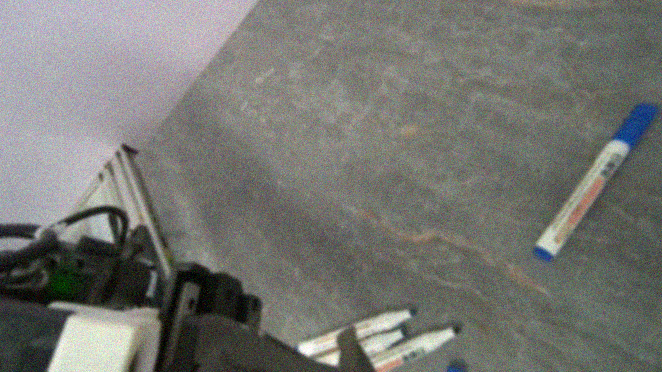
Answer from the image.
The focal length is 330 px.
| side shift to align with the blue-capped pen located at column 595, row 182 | right by 241 mm |
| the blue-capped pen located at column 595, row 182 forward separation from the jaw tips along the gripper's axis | 157 mm |
